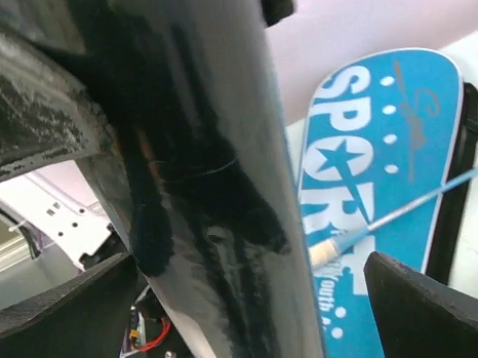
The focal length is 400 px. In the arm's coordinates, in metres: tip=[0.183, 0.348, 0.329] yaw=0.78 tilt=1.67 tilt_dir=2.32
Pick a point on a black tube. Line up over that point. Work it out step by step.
Black tube: at (164, 44)
Spot straight below the gripper: below the picture
Error right in the picture ≈ 0.014 m
Error up in the picture ≈ -0.007 m (as if seen from straight overhead; perspective puts the point's pixel above the landing spot)
Picture right, in the arm's axes = (cos(yaw), sin(yaw)) = (cos(0.78), sin(0.78)) = (0.711, 0.703)
Picture up, in the arm's axes = (-sin(yaw), cos(yaw)) = (-0.703, 0.711)
Move = error right * picture right + error up * picture up = 0.014 * (0.711, 0.703) + (-0.007) * (-0.703, 0.711) = (0.015, 0.005) m
New position = tip + move = (0.183, 0.348) + (0.015, 0.005) = (0.198, 0.353) m
Distance to move = sqrt(0.015^2 + 0.005^2) = 0.016 m
Lined up already (within 0.02 m)? 0.016 < 0.02, so yes
